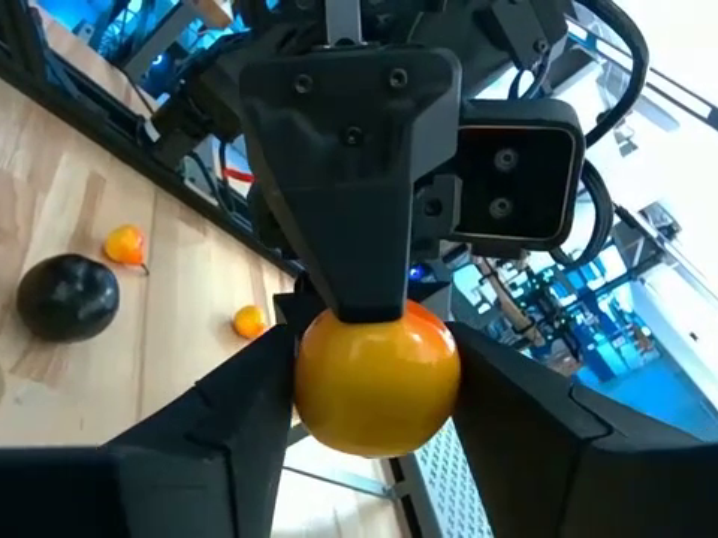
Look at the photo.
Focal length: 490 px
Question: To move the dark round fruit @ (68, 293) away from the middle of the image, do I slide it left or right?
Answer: Left.

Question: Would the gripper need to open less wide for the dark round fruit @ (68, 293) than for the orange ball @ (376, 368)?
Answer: No.

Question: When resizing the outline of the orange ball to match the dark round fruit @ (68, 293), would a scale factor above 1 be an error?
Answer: No.

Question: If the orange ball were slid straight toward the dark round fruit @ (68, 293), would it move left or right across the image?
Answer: Left.

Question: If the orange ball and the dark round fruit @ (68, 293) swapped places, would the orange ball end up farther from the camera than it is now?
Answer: Yes.

